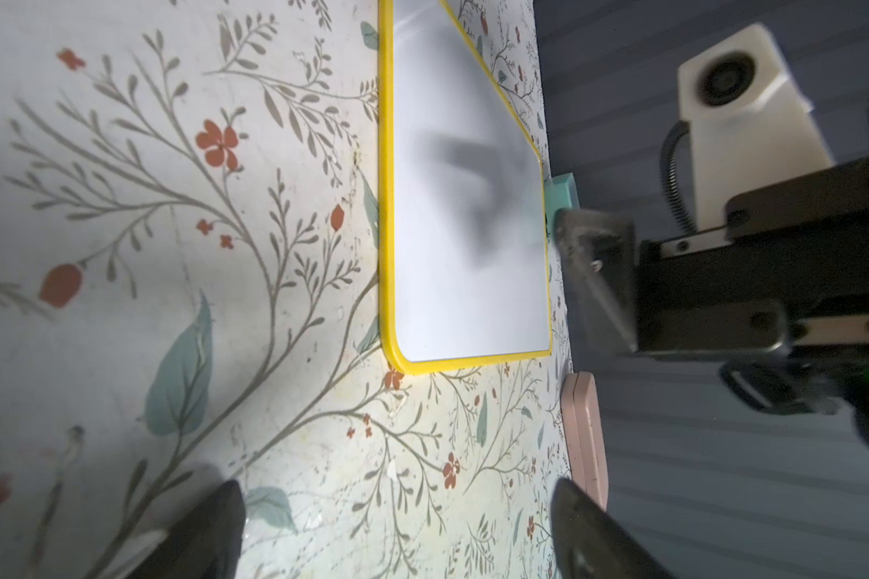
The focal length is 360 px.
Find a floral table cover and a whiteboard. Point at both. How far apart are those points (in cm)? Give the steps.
Floral table cover: at (128, 151), depth ≈ 8.2 cm
Whiteboard: at (463, 233), depth ≈ 23.1 cm
Offset across the image ≈ 10.6 cm
Depth offset = 23.1 - 8.2 = 14.9 cm
Total distance = √(offset across the image² + depth offset²) = √(10.6² + 14.9²) = 18.3 cm
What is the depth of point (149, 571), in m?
0.066
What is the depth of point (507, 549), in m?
0.257
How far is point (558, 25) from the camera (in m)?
0.500
